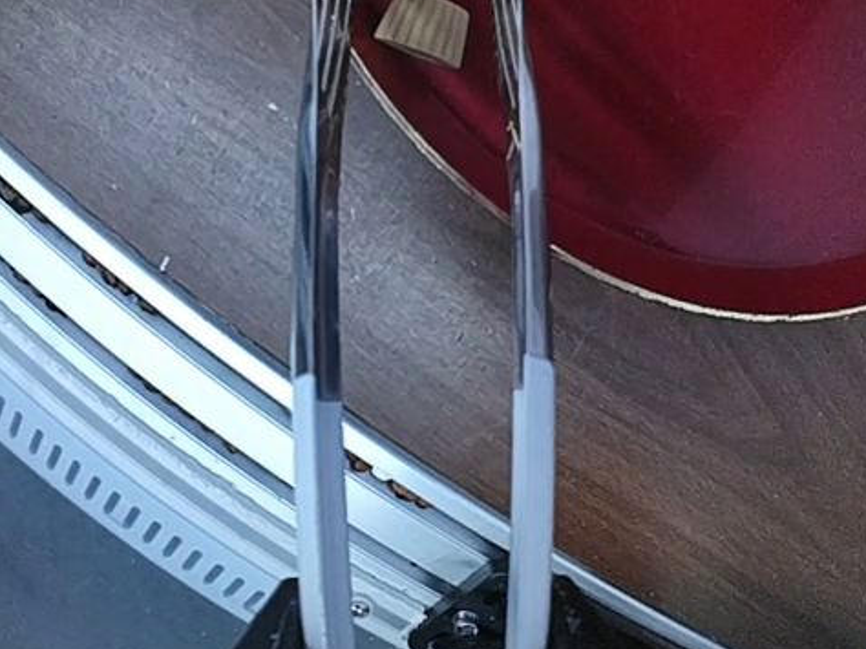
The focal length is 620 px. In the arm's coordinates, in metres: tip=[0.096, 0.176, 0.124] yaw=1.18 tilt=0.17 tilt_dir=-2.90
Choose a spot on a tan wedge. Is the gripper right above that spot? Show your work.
Tan wedge: at (424, 26)
Where the gripper would land: (460, 340)
Offset right in the image ≈ -0.008 m
Offset up in the image ≈ 0.098 m
Image right, in the arm's axes = (cos(yaw), sin(yaw)) = (cos(1.18), sin(1.18)) = (0.381, 0.925)
Image up, in the arm's axes = (-sin(yaw), cos(yaw)) = (-0.925, 0.381)
Move = offset right · image right + offset up · image up = -0.008 · (0.381, 0.925) + 0.098 · (-0.925, 0.381) = (-0.094, 0.030) m
Goal = tip + move = (0.096, 0.176) + (-0.094, 0.030) = (0.002, 0.206) m
Length of the move = √((-0.094)² + 0.030²) = 0.099 m
Lined up (within 0.02 m)? 0.099 ≥ 0.02, so no
